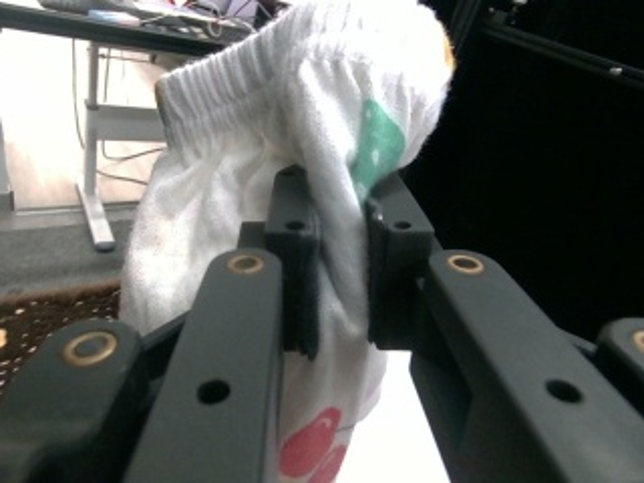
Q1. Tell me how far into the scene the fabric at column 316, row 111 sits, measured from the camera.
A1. Somewhere near 0.097 metres.

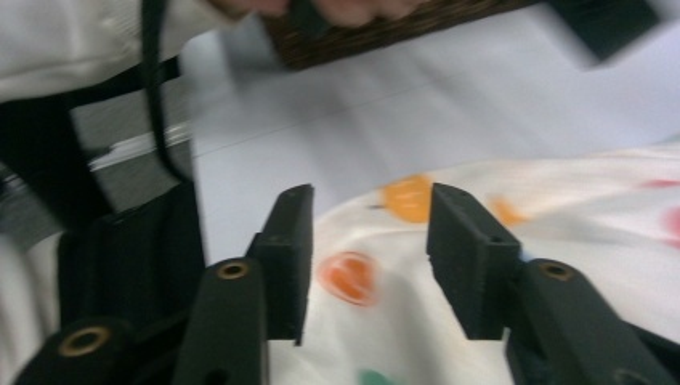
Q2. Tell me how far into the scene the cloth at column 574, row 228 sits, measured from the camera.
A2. Somewhere near 0.173 metres.

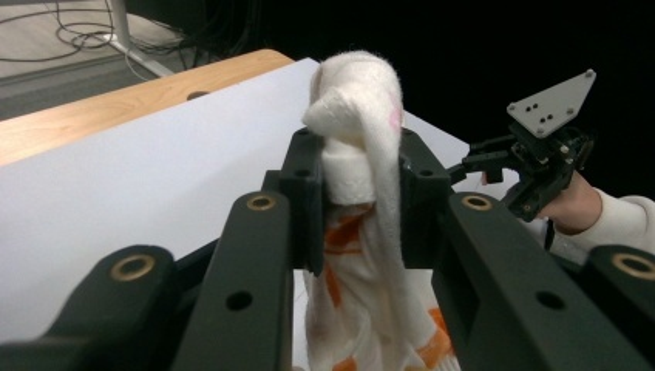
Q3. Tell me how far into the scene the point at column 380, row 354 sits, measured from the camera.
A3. Somewhere near 0.104 metres.

